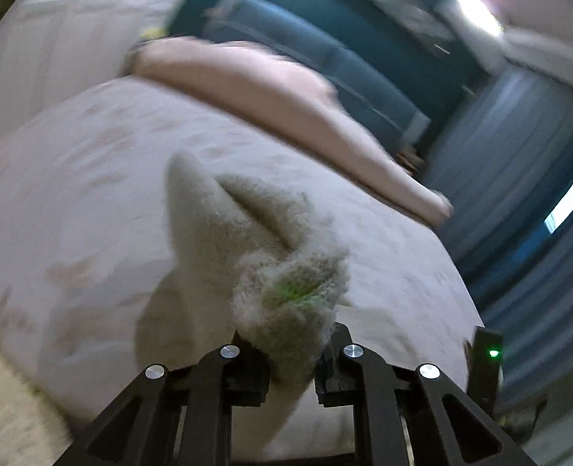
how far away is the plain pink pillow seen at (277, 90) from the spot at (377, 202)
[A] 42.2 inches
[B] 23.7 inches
[B]
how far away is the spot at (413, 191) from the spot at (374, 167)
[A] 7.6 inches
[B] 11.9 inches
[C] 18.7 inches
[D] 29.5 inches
[B]
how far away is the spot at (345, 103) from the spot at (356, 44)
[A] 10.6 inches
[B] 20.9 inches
[B]
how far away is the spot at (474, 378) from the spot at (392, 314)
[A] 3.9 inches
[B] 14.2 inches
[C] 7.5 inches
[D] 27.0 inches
[B]
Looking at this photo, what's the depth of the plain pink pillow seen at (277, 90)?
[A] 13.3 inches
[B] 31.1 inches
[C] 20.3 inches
[B]
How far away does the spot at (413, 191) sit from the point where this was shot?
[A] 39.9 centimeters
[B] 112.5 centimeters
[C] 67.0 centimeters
[B]
